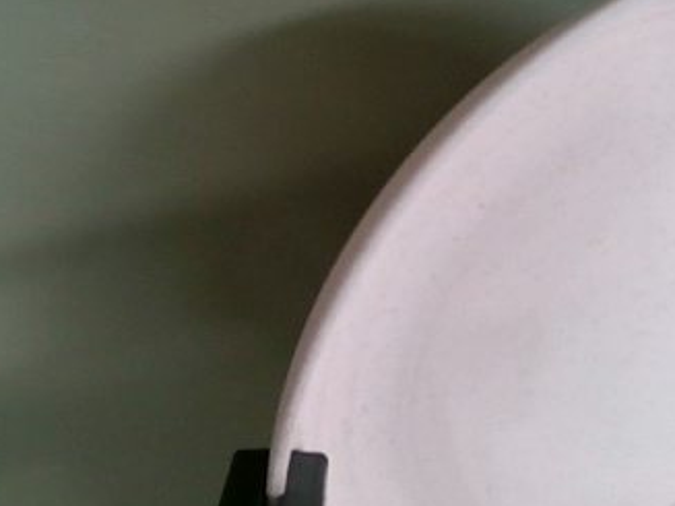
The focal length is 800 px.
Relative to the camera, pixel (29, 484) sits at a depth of 21.5 cm.
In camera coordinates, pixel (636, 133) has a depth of 15.9 cm.
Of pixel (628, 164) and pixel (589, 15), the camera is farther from pixel (628, 164).
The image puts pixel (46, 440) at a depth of 21.2 cm.
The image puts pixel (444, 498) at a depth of 18.4 cm.
